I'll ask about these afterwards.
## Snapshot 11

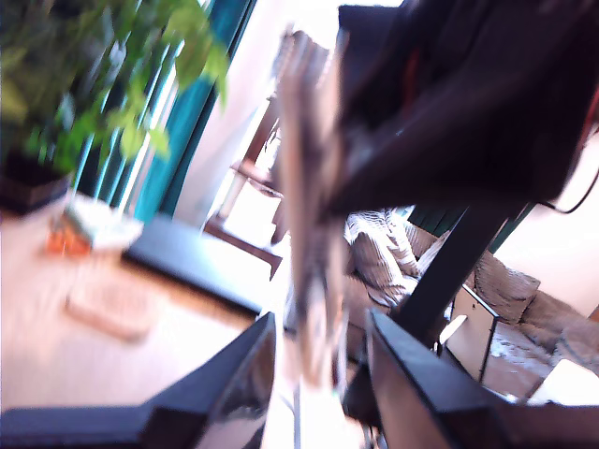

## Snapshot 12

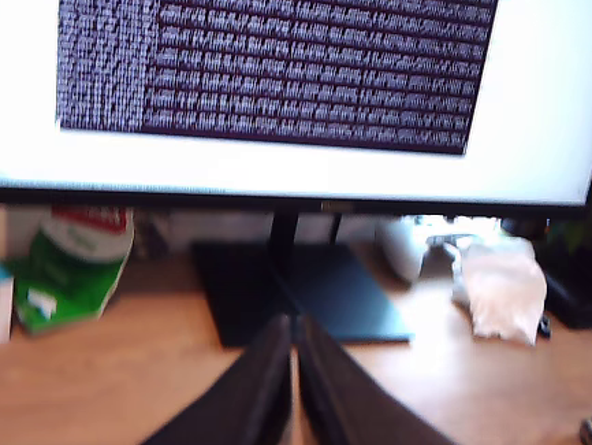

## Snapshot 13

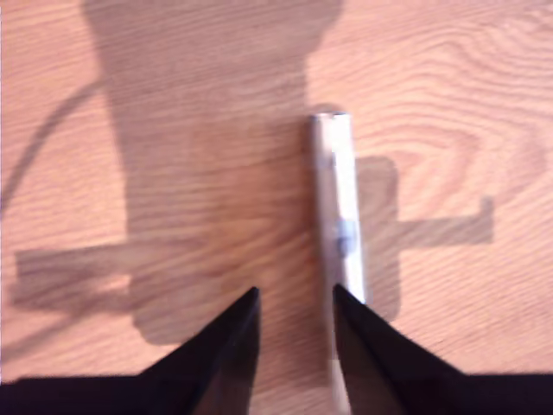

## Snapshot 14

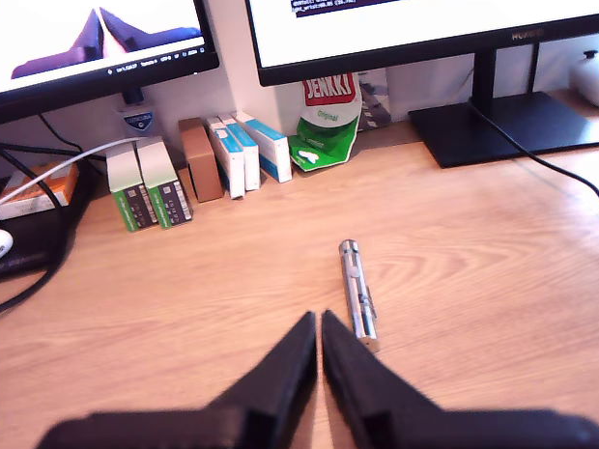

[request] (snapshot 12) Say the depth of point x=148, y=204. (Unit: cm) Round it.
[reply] 48
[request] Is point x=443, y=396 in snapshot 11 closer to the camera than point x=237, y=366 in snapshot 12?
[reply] yes
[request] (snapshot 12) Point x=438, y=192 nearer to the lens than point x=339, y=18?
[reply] no
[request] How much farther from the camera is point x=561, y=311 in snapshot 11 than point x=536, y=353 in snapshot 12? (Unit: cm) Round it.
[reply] 306
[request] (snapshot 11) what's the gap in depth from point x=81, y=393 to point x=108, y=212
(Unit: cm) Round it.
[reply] 28
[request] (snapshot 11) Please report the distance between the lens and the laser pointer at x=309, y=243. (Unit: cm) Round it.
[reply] 10
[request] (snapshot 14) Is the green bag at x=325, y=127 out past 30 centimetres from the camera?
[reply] yes
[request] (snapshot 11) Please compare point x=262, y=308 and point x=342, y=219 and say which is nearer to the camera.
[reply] point x=342, y=219
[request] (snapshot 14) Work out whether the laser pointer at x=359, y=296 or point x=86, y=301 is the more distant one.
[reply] point x=86, y=301
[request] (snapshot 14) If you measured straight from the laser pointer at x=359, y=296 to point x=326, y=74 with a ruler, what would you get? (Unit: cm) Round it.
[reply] 27
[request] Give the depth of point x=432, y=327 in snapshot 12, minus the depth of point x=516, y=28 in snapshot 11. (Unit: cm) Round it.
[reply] 50
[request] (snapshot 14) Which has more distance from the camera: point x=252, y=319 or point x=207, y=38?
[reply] point x=207, y=38
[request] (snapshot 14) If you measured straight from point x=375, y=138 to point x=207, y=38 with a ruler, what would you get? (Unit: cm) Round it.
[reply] 24
